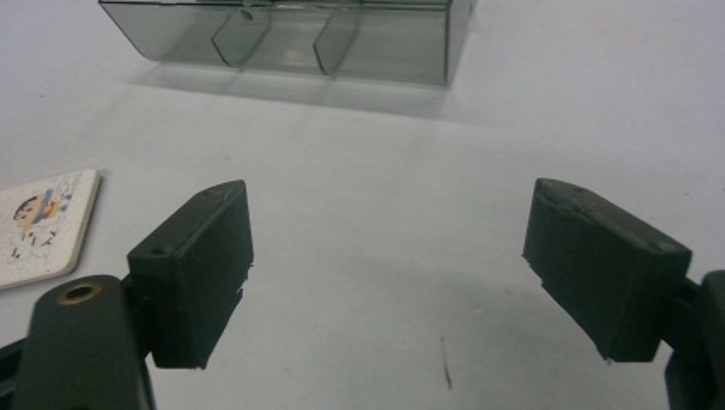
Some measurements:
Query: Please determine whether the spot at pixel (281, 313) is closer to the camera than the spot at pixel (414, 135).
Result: Yes
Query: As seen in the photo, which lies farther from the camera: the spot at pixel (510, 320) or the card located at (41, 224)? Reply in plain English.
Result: Of the spot at pixel (510, 320) and the card located at (41, 224), the more remote from the camera is the card located at (41, 224).
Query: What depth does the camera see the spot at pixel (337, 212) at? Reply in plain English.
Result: As far as I can tell, the spot at pixel (337, 212) is 15.2 centimeters from the camera.
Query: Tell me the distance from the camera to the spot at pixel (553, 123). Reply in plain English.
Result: From where the picture was taken, the spot at pixel (553, 123) is about 15.7 centimeters away.
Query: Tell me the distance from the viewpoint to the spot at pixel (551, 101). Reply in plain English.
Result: The spot at pixel (551, 101) lies at roughly 16.4 centimeters from the camera.
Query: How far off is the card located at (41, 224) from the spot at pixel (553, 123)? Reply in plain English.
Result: The spot at pixel (553, 123) and the card located at (41, 224) sit about 23.0 centimeters from each other.
